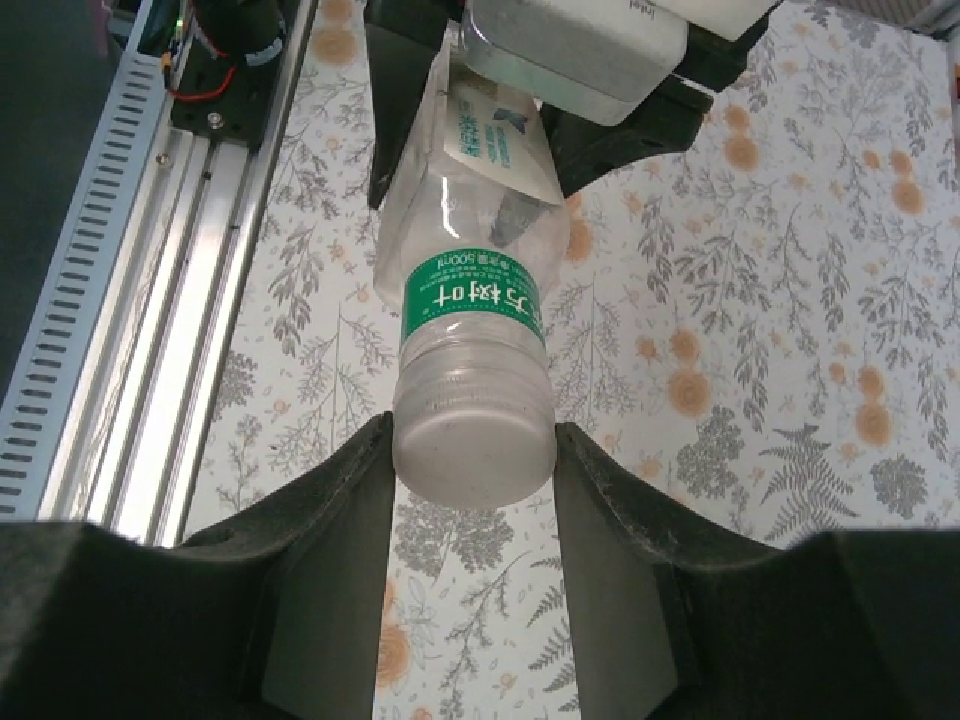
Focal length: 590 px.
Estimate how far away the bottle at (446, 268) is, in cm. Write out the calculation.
Actual span ~ 5.9 cm
Opposite edges: (377, 264), (555, 275)
Apparent span = sqrt((555 - 377)**2 + (275 - 264)**2) = 178 px
Distance from the camera = focal length * actual span / apparent span = 590 * 5.9 / 178 = 19.6 cm
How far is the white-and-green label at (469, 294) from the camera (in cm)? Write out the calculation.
Actual span ~ 3.8 cm
Opposite edges: (405, 294), (537, 294)
Apparent span = 537 - 405 = 132 px
Distance from the camera = focal length * actual span / apparent span = 590 * 3.8 / 132 = 17.0 cm
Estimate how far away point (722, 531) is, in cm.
8.1
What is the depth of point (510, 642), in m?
0.436
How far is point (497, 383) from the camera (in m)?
0.137
